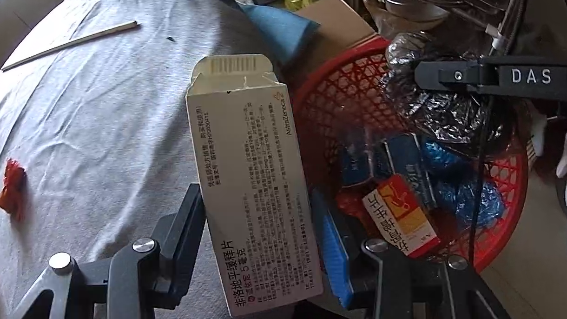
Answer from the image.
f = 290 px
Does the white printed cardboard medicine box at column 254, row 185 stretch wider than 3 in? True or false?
false

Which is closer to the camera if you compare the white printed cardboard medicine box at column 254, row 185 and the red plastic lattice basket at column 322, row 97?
The closer one is the white printed cardboard medicine box.

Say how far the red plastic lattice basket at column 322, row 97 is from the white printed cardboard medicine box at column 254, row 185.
~0.192 m

